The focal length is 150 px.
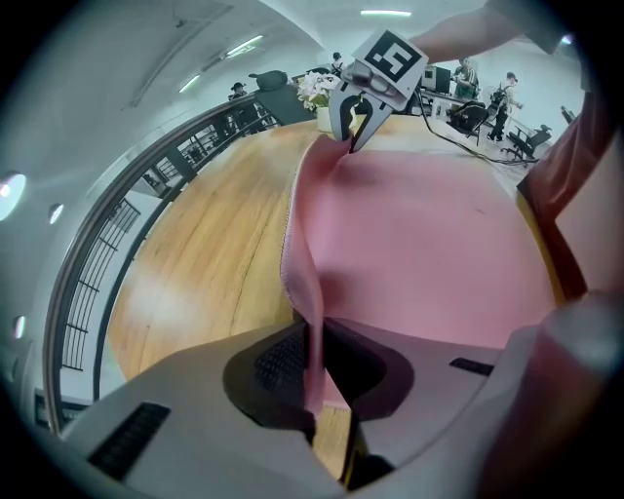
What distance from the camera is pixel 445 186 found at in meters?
0.171

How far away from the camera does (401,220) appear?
159mm

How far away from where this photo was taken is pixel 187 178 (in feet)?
1.937

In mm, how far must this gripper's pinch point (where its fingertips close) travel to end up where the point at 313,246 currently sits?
70

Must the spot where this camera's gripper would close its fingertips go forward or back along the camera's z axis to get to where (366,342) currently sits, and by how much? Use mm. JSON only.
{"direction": "back", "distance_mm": 44}

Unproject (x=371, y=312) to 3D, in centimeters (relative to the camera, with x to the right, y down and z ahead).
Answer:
(5.4, 6.1, 12.5)

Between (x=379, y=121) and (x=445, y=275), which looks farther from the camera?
(x=379, y=121)

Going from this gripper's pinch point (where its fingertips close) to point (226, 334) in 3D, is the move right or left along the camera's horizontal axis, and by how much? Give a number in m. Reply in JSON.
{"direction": "left", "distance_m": 0.111}

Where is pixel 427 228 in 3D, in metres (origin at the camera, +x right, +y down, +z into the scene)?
(0.137, -0.021, 0.151)

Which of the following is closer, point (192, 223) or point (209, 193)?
point (192, 223)

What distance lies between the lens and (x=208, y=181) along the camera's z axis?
0.407m

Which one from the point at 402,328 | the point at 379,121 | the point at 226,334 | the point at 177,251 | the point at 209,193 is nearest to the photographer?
the point at 402,328

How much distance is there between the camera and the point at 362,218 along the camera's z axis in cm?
16.8

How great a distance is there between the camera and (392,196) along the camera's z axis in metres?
0.182

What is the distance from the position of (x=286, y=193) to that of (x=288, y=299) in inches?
7.54

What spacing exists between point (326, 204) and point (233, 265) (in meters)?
0.156

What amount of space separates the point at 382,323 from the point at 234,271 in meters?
0.192

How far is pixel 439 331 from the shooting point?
109mm

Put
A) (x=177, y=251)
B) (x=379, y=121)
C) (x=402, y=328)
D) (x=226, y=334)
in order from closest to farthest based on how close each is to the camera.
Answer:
(x=402, y=328) < (x=226, y=334) < (x=379, y=121) < (x=177, y=251)

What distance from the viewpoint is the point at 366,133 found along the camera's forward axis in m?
0.203

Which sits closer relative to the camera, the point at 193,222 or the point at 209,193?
the point at 193,222

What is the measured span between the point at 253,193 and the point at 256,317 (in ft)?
0.804

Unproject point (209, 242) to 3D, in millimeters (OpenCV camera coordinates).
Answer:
(-192, -8, 237)

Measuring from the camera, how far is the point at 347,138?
222 millimetres

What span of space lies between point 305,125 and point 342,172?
1.640 ft

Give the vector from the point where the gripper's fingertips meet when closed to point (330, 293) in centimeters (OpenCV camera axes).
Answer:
(0.8, -0.8, 2.7)

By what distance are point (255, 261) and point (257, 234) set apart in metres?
0.049
